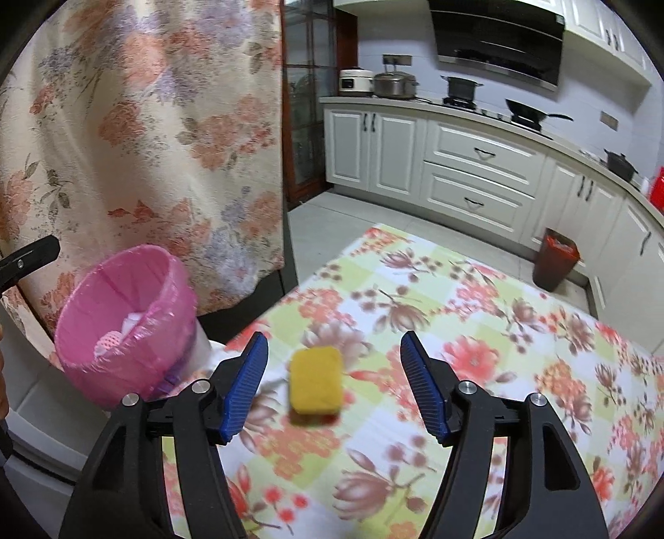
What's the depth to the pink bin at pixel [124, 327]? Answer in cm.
27.0

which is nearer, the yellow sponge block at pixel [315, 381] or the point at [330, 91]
yellow sponge block at pixel [315, 381]

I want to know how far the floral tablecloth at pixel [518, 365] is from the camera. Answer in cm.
23.9

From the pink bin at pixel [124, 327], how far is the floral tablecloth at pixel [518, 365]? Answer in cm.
52.8

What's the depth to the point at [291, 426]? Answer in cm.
21.5

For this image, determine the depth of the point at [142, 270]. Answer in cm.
35.0

